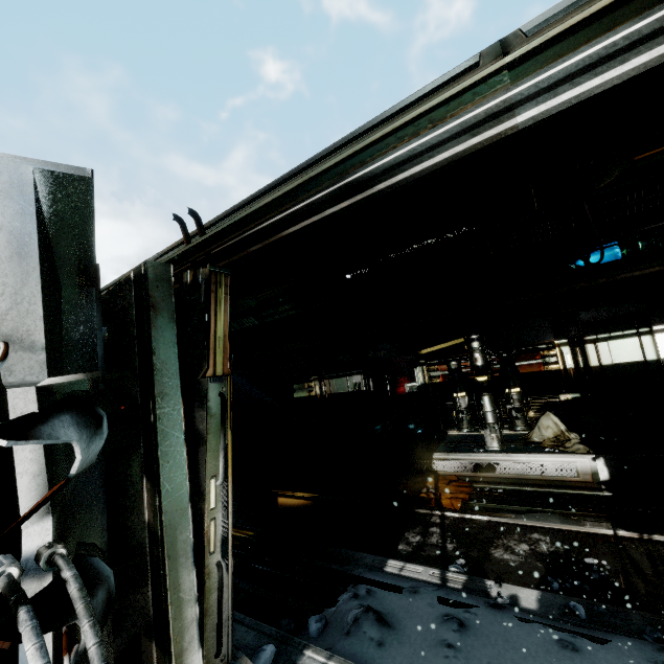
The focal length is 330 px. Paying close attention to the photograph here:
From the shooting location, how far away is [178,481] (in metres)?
1.77

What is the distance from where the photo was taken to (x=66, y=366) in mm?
1967

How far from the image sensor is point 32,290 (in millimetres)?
1165

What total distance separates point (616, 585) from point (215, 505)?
13.1ft

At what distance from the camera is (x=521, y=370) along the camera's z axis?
8.09m

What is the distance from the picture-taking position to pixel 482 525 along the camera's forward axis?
188 inches

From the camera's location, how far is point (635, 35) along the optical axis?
191cm

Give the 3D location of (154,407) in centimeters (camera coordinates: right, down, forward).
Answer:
(-93, 39, 175)

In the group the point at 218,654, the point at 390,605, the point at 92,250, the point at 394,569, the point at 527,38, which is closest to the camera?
the point at 527,38

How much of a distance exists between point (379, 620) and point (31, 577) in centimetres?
285

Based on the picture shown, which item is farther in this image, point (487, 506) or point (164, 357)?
point (487, 506)

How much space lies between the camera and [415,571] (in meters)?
3.86

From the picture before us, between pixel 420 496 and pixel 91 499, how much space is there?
17.2 ft

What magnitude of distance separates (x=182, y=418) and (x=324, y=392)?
9726 millimetres

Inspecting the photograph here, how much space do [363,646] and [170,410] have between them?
268 centimetres

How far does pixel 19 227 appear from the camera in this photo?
42.5 inches

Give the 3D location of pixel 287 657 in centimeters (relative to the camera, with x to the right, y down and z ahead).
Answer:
(-32, 233, 239)

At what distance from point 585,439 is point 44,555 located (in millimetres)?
7926

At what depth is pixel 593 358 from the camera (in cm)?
727

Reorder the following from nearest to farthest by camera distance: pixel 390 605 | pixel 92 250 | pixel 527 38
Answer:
pixel 527 38 → pixel 92 250 → pixel 390 605

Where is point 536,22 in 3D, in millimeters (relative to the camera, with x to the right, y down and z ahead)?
(1047, -1580, 1709)
